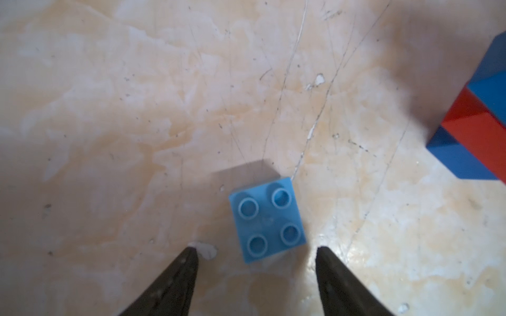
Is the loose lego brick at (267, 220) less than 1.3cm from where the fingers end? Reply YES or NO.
NO
